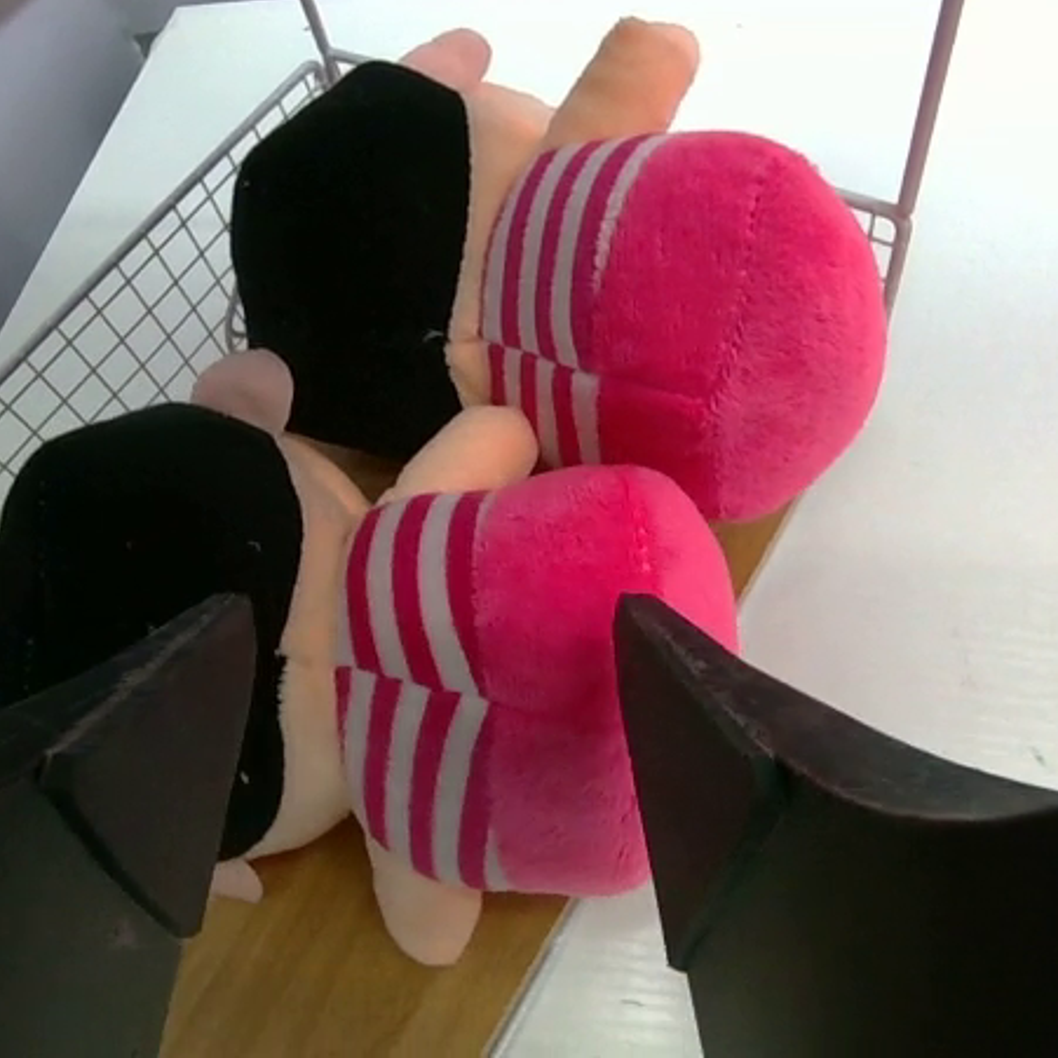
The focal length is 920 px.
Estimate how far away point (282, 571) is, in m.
0.190
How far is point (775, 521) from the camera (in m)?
0.267
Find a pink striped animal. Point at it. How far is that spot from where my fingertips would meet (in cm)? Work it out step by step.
Where the fingertips would meet: at (430, 608), depth ≈ 14.9 cm
Pink striped animal: at (451, 613), depth ≈ 17.3 cm
Forward = object depth - fingertip depth = 17.3 - 14.9 = 2.4 cm
Right of the fingertips ≈ 0.3 cm
Down from the fingertips ≈ 0.4 cm
Total distance = √(forward² + right² + down²) = √(2.4² + 0.3² + 0.4²) = 2.5 cm
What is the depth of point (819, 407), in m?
0.191
